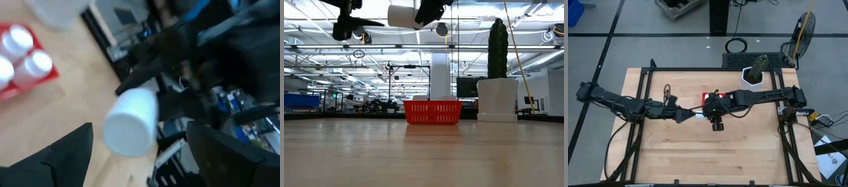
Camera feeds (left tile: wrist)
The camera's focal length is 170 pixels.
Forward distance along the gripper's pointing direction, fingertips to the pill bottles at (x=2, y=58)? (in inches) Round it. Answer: 6 inches
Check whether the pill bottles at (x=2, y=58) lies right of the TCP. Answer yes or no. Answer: no
